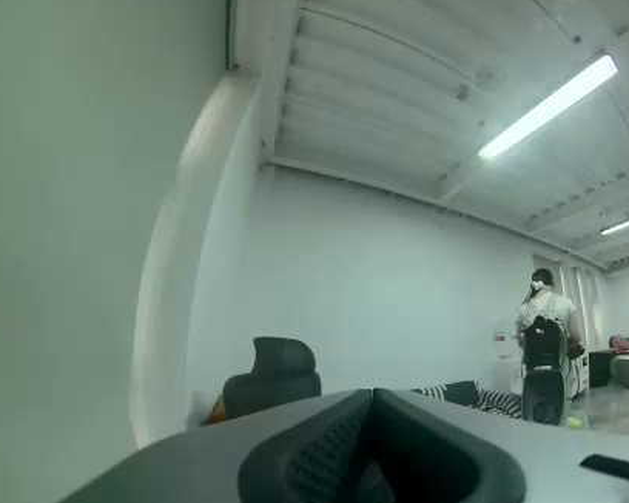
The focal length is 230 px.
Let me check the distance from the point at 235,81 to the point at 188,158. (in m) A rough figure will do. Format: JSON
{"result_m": 0.6}
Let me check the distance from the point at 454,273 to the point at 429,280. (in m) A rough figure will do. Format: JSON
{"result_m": 0.4}
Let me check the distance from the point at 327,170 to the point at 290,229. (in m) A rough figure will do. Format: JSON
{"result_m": 0.7}
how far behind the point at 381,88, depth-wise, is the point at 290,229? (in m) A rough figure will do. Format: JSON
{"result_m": 0.6}
